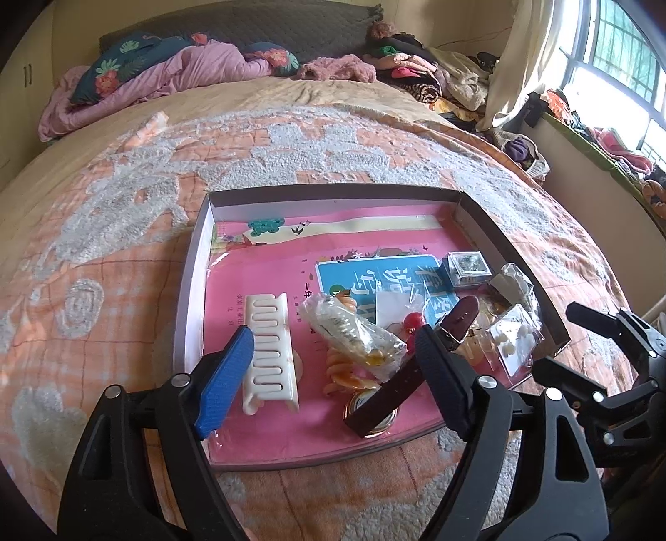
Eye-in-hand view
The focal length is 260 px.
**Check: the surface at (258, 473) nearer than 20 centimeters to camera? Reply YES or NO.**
YES

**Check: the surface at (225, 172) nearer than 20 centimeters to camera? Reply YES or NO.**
NO

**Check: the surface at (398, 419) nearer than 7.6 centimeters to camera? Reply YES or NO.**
NO

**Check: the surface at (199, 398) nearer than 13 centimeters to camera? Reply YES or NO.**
YES

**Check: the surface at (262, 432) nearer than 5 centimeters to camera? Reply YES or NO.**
NO

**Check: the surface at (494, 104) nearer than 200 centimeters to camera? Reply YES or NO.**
YES

